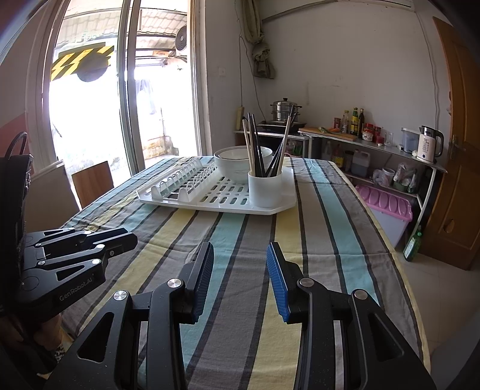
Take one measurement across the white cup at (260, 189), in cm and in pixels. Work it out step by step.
Physical span ≈ 6.5 cm
Edge pixels: (248, 189), (282, 190)
Span in the image = sqrt((282 - 248)^2 + (190 - 189)^2) = 34 px
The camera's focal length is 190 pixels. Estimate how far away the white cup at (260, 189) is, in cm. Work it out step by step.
Depth = focal length * physical span / span in the image = 190 * 6.5 / 34 = 36.3 cm
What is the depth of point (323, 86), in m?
1.374
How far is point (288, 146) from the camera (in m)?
1.472
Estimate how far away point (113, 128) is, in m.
1.038
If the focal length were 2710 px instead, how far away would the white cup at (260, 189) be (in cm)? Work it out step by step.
Depth = focal length * physical span / span in the image = 2710 * 6.5 / 34 = 518.1 cm
